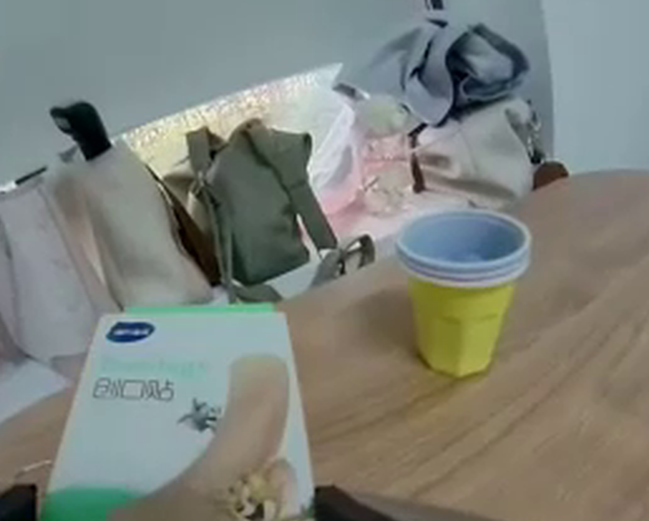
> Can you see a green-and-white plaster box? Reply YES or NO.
YES
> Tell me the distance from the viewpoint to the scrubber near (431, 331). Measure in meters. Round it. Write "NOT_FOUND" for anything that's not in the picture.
NOT_FOUND
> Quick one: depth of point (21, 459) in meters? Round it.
Approximately 0.20 meters.
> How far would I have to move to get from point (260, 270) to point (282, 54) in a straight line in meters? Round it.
Roughly 0.44 meters.
